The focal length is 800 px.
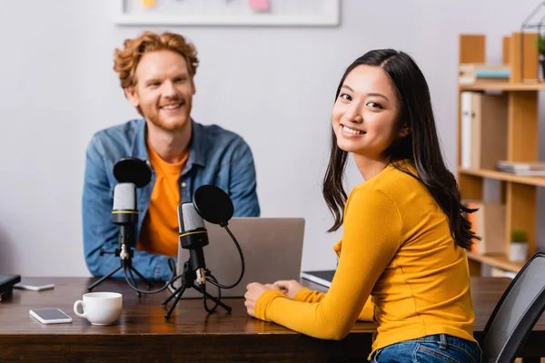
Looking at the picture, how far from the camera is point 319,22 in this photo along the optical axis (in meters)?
3.85

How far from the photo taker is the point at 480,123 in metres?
3.82

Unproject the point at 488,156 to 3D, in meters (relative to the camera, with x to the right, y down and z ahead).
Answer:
(1.05, -0.12, 3.88)

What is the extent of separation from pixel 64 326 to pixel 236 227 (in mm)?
483

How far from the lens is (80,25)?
3.79 m

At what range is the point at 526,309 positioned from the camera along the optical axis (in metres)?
1.57

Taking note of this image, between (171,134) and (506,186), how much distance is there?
2.06 metres

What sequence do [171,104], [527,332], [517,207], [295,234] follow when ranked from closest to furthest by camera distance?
[527,332] < [295,234] < [171,104] < [517,207]

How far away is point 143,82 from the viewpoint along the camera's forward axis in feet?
8.81

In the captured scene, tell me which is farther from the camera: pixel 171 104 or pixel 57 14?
pixel 57 14

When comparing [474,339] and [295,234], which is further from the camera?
[295,234]

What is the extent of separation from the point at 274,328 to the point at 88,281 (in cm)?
68

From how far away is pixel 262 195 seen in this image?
3.93m

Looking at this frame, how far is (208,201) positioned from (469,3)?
2623 mm

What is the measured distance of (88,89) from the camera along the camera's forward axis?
3.81 meters

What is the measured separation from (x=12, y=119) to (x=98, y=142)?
133 cm

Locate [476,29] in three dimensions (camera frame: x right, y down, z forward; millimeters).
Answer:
(1025, -765, 4023)

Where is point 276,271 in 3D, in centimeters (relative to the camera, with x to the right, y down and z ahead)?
(1, 23, 205)

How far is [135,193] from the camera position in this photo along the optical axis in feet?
6.74

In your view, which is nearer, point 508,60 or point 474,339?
point 474,339

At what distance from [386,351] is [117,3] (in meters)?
2.63

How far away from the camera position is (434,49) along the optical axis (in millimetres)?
3992

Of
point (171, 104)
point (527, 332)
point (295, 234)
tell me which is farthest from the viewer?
point (171, 104)
